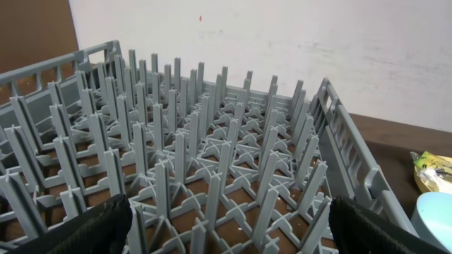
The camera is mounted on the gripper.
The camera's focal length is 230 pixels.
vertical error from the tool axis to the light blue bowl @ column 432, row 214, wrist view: 163 mm down
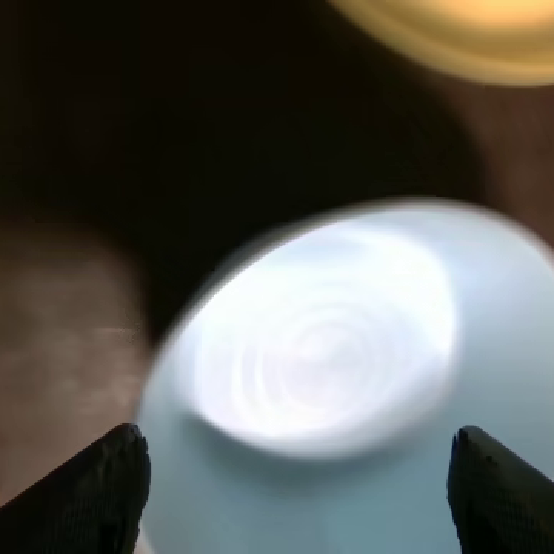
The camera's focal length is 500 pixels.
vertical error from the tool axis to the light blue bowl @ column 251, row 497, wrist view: 64 mm down
